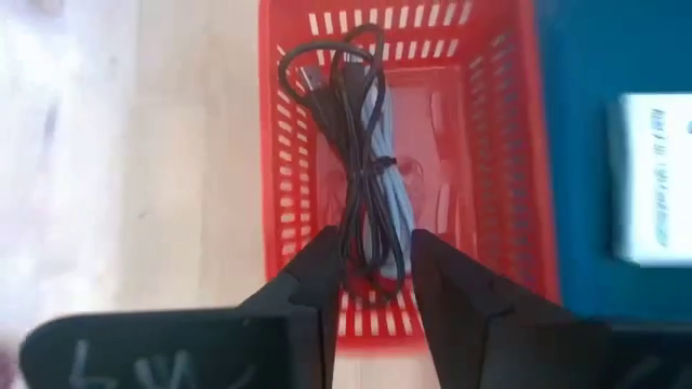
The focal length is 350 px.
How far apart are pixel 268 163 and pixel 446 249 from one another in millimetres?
88

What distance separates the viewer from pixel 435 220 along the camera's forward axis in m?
0.198

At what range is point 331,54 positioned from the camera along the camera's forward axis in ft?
0.586

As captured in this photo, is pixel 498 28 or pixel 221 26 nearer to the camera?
pixel 498 28

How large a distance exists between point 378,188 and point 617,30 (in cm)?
17.2

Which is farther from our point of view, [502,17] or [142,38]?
[142,38]

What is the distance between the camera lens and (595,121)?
0.664ft

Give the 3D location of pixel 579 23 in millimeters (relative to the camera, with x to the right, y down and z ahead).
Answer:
(138, -102, 205)

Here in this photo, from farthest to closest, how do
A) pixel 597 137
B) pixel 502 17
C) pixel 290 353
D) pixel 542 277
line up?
pixel 597 137 > pixel 502 17 > pixel 542 277 > pixel 290 353

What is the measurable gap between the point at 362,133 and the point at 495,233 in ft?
0.267

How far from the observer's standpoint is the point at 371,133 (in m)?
0.174

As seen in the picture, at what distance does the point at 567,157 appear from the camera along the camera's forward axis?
0.201 m

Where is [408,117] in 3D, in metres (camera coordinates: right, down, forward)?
(0.036, -0.045, 0.204)

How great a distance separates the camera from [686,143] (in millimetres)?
170

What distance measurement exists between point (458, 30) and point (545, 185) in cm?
9.0

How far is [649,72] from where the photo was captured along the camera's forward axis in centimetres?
20.1

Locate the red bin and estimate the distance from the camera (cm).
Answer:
(283, 185), 15.8 cm

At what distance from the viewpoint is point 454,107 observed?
0.199 metres
